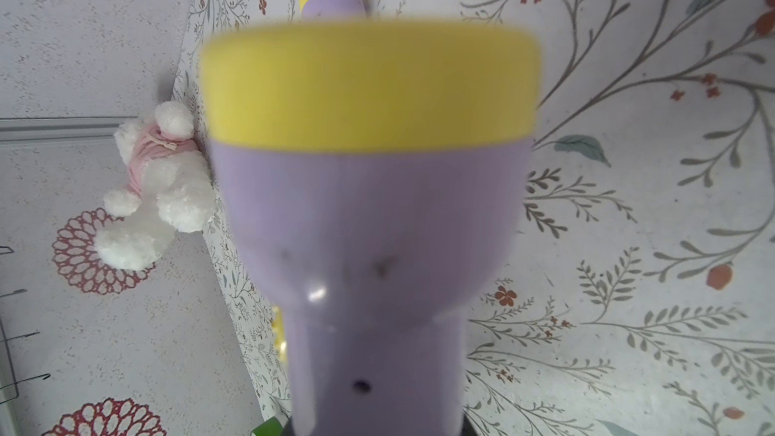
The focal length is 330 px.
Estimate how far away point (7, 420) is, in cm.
53.6
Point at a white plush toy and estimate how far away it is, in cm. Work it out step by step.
Pixel: (169, 197)
Edges: (146, 267), (177, 101)
Size in the image = √((177 - 146)² + (267 - 101)²) = 169 px
True size ≈ 25.4 cm
Distance from the camera = focal length · true size / size in the image = 330 · 25.4 / 169 = 49.6 cm
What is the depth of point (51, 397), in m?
0.589
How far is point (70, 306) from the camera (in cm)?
63.0
